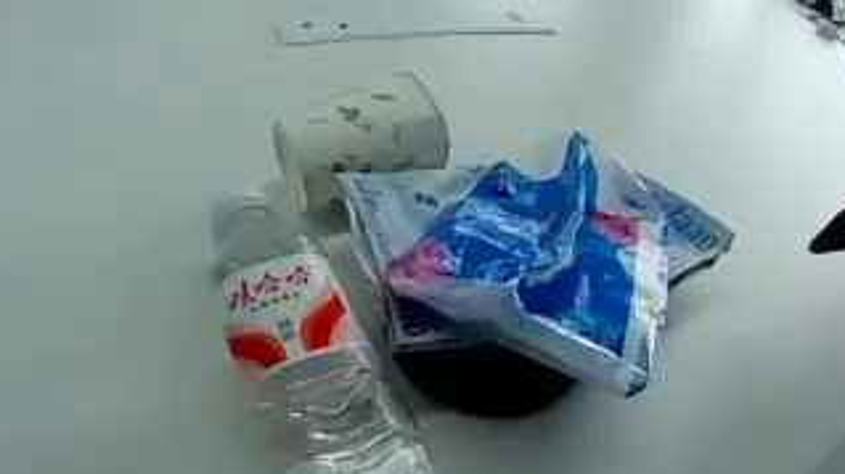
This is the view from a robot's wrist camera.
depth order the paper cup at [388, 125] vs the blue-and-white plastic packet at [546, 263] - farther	the paper cup
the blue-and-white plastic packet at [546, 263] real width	11.4 cm
